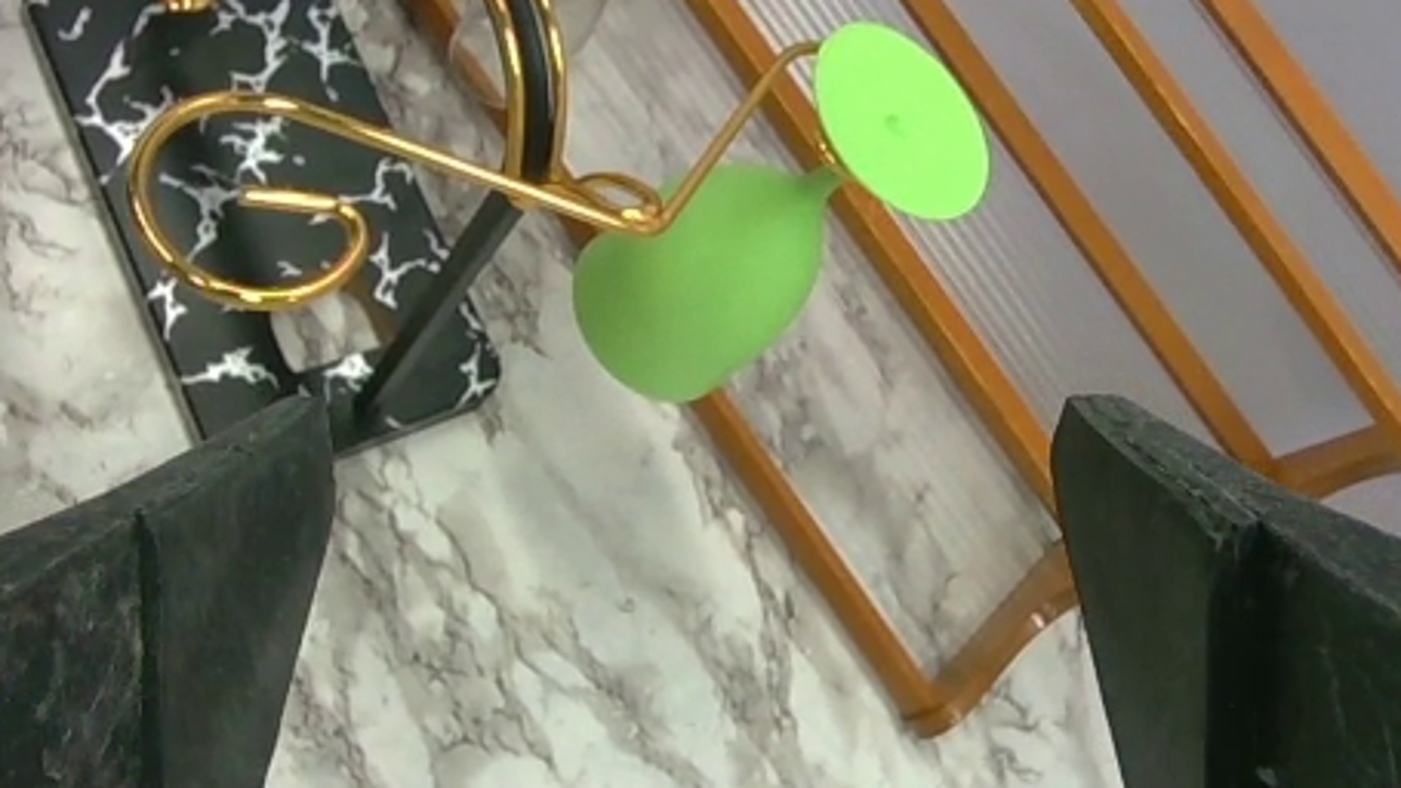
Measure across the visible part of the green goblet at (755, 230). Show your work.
Physical size: about 18.2 cm
Edge pixels: (592, 353), (957, 80)
Size in the image = sqrt((957 - 592)^2 + (353 - 80)^2) = 456 px
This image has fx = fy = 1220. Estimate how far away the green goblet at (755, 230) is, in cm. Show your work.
Distance from the camera = focal length * physical size / size in the image = 1220 * 18.2 / 456 = 48.7 cm
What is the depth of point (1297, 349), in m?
0.618
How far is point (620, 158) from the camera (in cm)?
70.2
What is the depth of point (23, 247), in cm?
52.3
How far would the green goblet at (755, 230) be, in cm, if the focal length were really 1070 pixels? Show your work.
Distance from the camera = focal length * physical size / size in the image = 1070 * 18.2 / 456 = 42.7 cm
